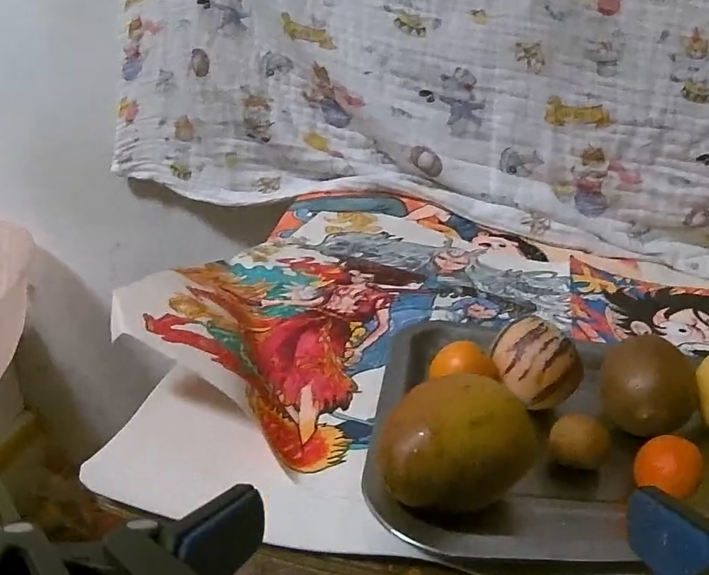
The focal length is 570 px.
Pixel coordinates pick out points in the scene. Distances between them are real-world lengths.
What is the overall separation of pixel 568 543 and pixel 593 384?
0.541 ft

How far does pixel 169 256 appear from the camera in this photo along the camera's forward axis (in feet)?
2.535

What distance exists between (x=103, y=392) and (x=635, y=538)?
0.948 m

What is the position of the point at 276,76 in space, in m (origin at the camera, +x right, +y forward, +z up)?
(-0.097, 0.634, 0.248)

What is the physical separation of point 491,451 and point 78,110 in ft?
2.566

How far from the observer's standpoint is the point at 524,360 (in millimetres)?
275

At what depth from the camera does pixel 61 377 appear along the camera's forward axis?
0.926m

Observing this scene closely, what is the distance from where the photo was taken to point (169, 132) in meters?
0.684

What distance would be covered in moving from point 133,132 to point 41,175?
0.220 m

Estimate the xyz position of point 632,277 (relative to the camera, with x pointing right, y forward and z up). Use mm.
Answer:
(285, 536, 15)

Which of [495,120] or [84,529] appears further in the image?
[84,529]

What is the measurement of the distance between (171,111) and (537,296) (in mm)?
502

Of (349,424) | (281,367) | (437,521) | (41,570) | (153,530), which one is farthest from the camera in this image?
(281,367)

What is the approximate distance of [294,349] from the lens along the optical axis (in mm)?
329

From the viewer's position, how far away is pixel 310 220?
560 mm

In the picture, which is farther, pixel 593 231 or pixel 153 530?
pixel 593 231

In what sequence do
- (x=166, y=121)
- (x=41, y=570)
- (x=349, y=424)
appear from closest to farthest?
1. (x=41, y=570)
2. (x=349, y=424)
3. (x=166, y=121)

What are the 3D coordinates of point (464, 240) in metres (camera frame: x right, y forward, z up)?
(0.109, 0.558, 0.048)

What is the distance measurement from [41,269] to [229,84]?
47.8 cm

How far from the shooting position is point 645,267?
55.8 cm

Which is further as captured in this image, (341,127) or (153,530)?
(341,127)

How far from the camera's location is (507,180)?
0.588 metres

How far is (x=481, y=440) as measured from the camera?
0.187m
